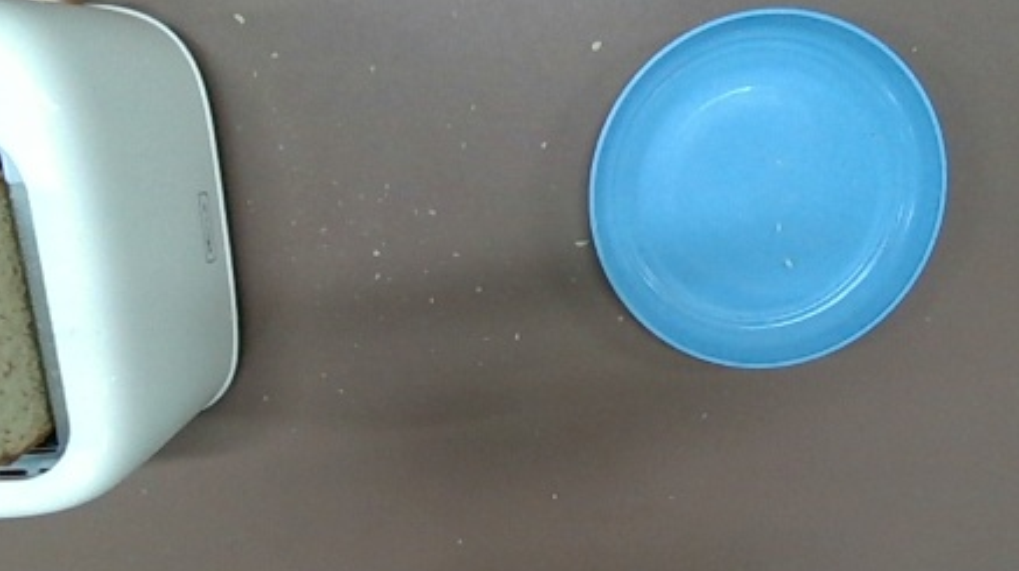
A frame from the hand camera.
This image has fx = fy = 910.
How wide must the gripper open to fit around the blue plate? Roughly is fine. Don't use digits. Twenty centimetres.
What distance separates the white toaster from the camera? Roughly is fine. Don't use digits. Thirty-nine centimetres.
